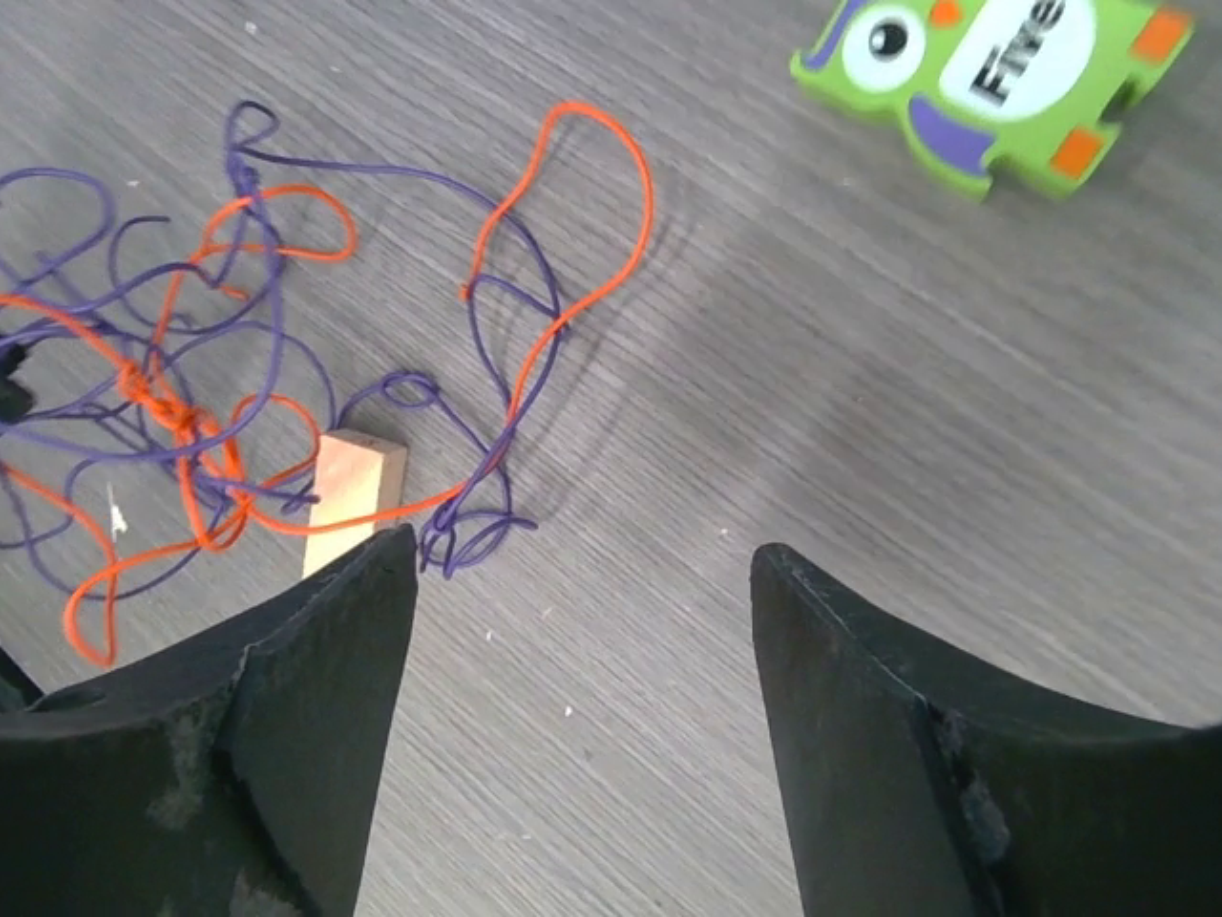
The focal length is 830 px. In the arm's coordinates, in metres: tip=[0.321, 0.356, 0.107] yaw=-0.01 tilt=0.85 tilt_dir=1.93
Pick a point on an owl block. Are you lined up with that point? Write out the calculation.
Owl block: pixel (999, 75)
Where the gripper would land if lowered vertically: (705, 491)
Offset right in the image ≈ 0.069 m
Offset up in the image ≈ 0.097 m
Image right, in the arm's axes = (cos(yaw), sin(yaw)) = (cos(-0.01), sin(-0.01)) = (1.000, -0.010)
Image up, in the arm's axes = (-sin(yaw), cos(yaw)) = (0.010, 1.000)
Move = offset right * image right + offset up * image up = 0.069 * (1.000, -0.010) + 0.097 * (0.010, 1.000) = (0.070, 0.096) m
Target = tip + move = (0.321, 0.356) + (0.070, 0.096) = (0.391, 0.452) m
Distance to move = sqrt(0.070^2 + 0.096^2) = 0.119 m
Lined up (within 0.02 m)? 0.119 >= 0.02, so no
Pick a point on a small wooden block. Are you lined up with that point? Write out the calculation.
Small wooden block: pixel (358, 459)
Where the gripper would land if lowered vertically: (705, 491)
Offset right in the image ≈ -0.108 m
Offset up in the image ≈ 0.006 m
Image right, in the arm's axes = (cos(yaw), sin(yaw)) = (cos(-0.01), sin(-0.01)) = (1.000, -0.010)
Image up, in the arm's axes = (-sin(yaw), cos(yaw)) = (0.010, 1.000)
Move = offset right * image right + offset up * image up = -0.108 * (1.000, -0.010) + 0.006 * (0.010, 1.000) = (-0.108, 0.007) m
Target = tip + move = (0.321, 0.356) + (-0.108, 0.007) = (0.213, 0.363) m
Distance to move = sqrt((-0.108)^2 + 0.007^2) = 0.108 m
Lined up (within 0.02 m)? 0.108 >= 0.02, so no
